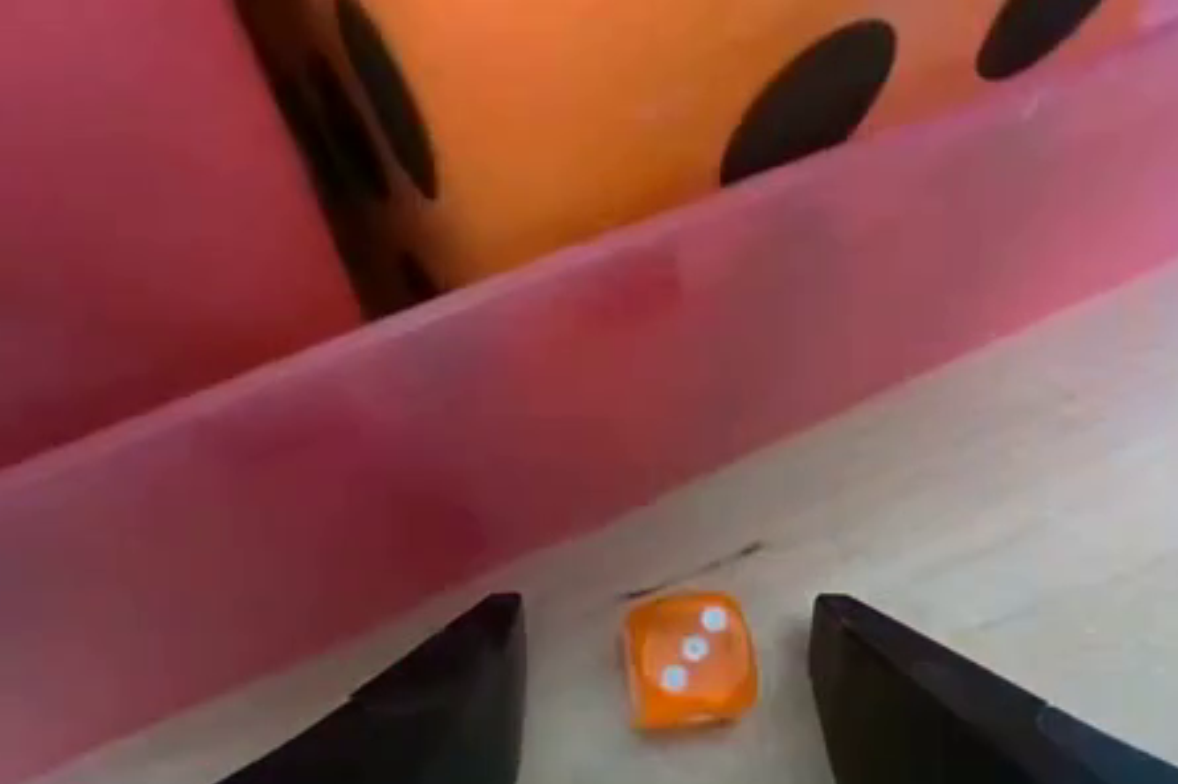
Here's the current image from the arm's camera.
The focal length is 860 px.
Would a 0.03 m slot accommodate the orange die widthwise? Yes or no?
yes
